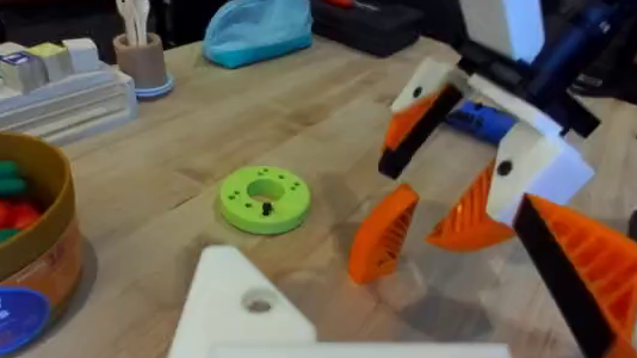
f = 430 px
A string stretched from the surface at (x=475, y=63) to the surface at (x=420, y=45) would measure 64 centimeters.
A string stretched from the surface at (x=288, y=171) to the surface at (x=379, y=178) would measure 11 centimeters.
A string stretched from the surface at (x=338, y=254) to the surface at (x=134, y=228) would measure 19 centimeters.
